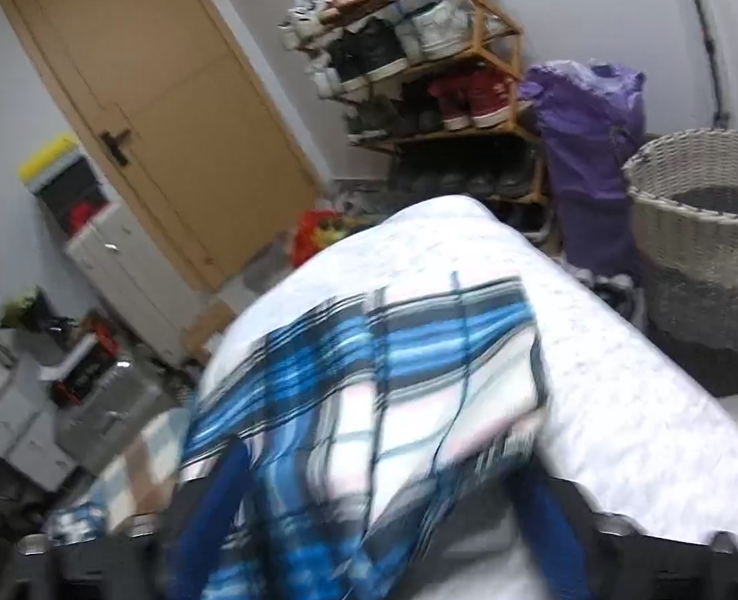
What depth does the camera see pixel (264, 214) at?
(A) 1.12 meters (B) 2.12 meters (C) 7.65 meters (D) 4.03 meters
-> B
Looking at this photo, what's the depth of pixel (533, 57)?
(A) 0.56 meters (B) 0.90 meters
-> B
Does pixel (680, 191) or pixel (479, 20) sit farther from the camera?
(A) pixel (479, 20) (B) pixel (680, 191)
-> A
distance camera pixel (213, 163)
(A) 1.89 meters (B) 0.98 meters
-> A
Need depth of pixel (89, 151) from the camera.
(A) 2.64 meters (B) 1.50 meters
-> B
Pixel (264, 214) to pixel (152, 75), how far?
(A) 2.12 meters (B) 0.44 meters (C) 0.96 meters
-> C
